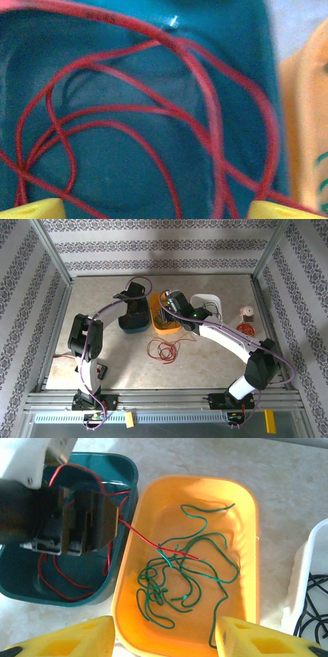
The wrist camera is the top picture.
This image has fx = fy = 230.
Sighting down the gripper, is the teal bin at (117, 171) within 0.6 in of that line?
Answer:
nope
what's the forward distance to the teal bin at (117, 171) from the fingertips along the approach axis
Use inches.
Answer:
2.2 in
